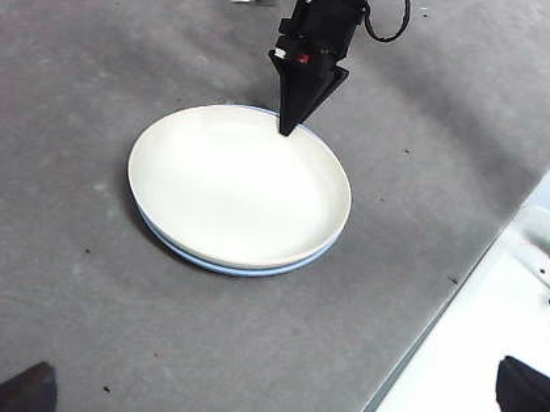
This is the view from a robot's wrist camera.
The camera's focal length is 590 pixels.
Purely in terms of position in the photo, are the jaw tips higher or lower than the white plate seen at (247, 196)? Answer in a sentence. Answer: The jaw tips are lower in the photo.
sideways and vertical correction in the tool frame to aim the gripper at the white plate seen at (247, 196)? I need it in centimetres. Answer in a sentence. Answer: It's 3.1 centimeters left and 9.1 centimeters down in the gripper's frame.
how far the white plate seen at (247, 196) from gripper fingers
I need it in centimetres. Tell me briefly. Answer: Approximately 43.9 centimeters.
